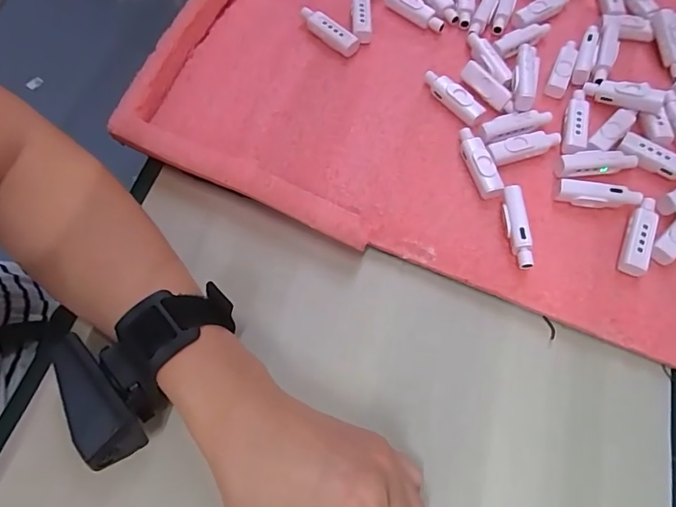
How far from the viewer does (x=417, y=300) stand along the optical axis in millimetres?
298

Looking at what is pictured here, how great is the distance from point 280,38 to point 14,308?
0.978 feet

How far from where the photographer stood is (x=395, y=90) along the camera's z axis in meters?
0.353

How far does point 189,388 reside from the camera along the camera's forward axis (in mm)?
226

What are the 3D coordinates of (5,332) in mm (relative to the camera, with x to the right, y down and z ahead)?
(-237, 57, 334)

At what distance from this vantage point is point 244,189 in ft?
0.992

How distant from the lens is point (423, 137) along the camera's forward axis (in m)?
0.334

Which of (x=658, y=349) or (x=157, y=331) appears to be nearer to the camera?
(x=157, y=331)

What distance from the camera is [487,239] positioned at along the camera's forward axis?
0.298 metres

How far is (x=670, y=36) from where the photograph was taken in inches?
14.08

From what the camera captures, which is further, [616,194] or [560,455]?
[616,194]

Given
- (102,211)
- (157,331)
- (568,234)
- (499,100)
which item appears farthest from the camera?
(499,100)

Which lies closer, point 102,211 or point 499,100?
point 102,211

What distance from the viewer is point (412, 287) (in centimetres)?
30.2

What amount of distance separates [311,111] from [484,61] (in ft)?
0.466

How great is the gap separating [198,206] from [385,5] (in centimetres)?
23.6

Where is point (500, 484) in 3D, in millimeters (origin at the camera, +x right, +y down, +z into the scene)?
(92, 131, 251)

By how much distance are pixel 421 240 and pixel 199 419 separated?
17.1cm

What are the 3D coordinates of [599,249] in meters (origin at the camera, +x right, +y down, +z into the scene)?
(0.176, -0.003, 0.294)

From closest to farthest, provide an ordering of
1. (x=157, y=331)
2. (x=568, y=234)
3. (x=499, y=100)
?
(x=157, y=331) → (x=568, y=234) → (x=499, y=100)

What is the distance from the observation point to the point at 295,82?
355mm

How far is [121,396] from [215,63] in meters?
0.257

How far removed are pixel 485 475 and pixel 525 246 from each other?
0.458 ft
